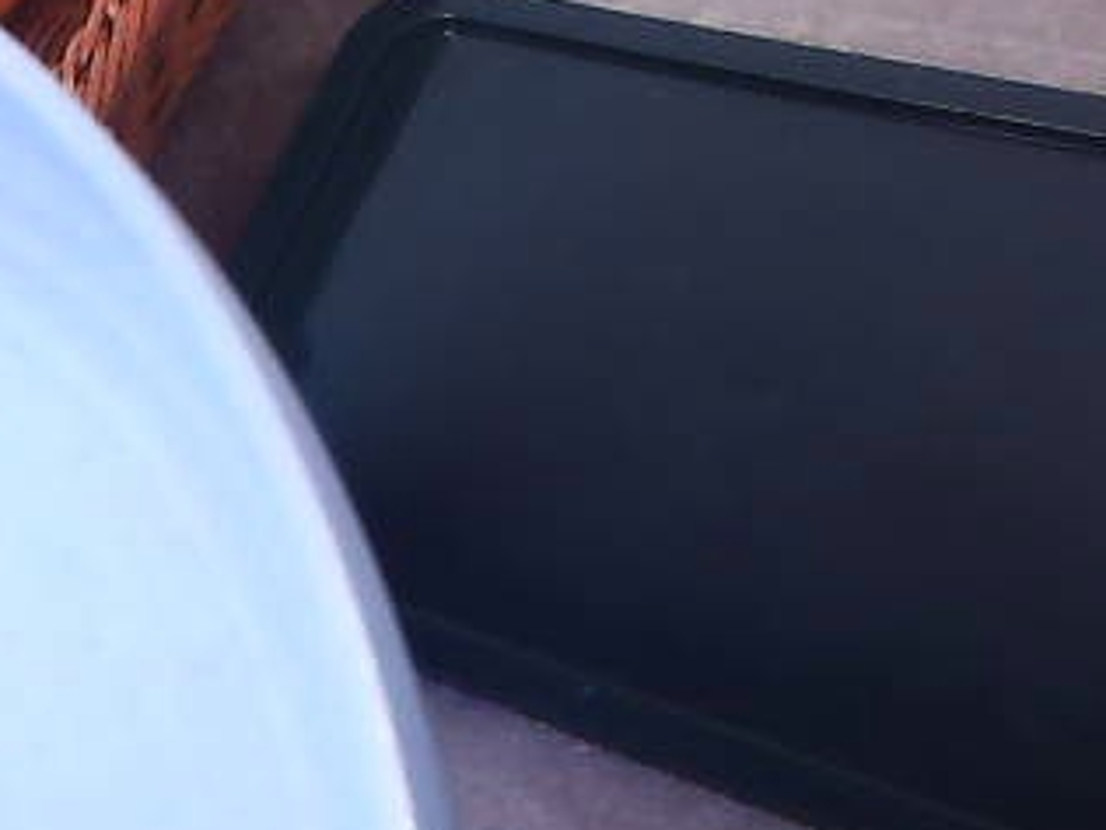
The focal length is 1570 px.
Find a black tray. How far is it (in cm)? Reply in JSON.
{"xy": [981, 471], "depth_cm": 31.2}
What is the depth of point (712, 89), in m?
0.36
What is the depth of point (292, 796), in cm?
13.7
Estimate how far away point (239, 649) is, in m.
0.14
